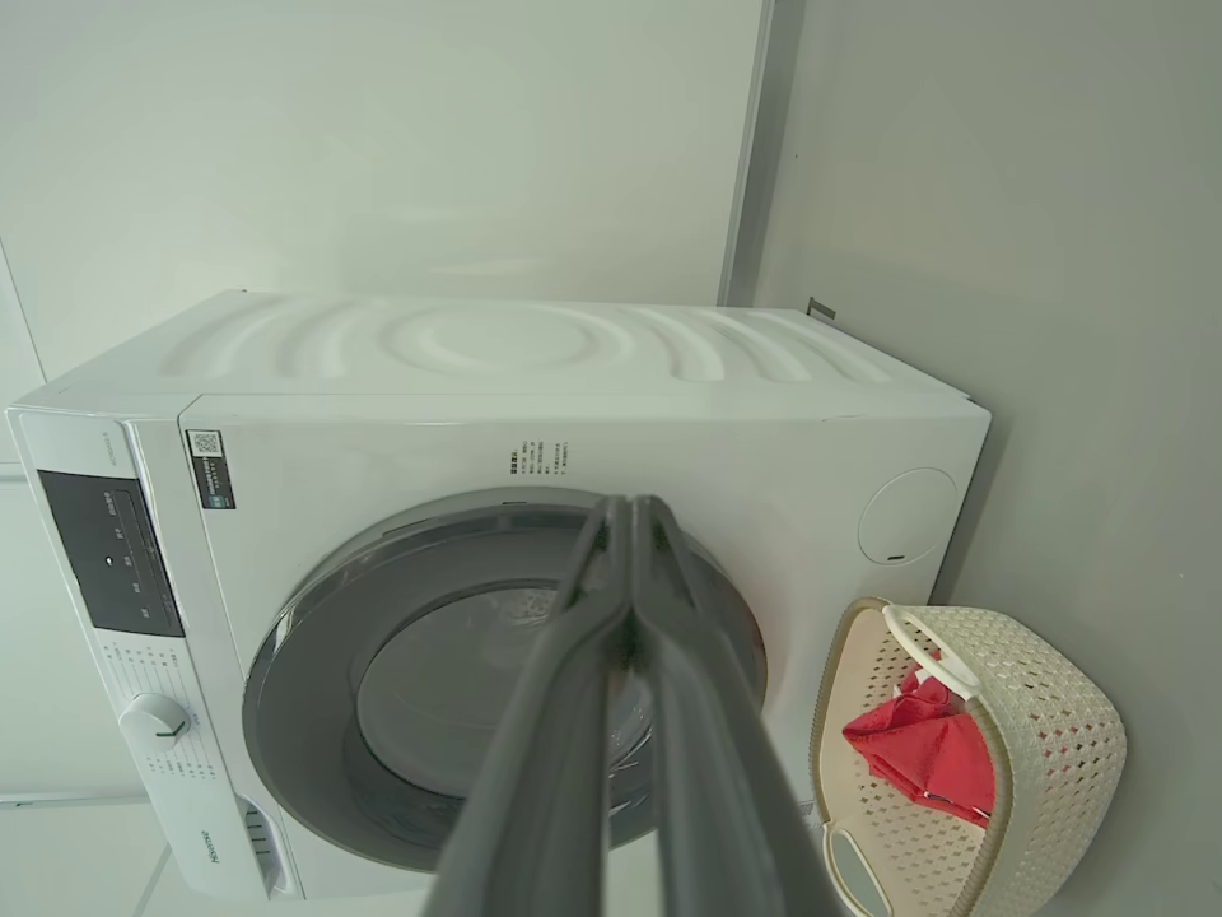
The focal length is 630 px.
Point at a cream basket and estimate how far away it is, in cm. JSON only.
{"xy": [1048, 752], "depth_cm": 42.7}
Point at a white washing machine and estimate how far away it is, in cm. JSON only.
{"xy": [507, 369], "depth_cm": 56.6}
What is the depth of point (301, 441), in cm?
45.2
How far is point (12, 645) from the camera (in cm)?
109.7
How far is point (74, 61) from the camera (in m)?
0.778
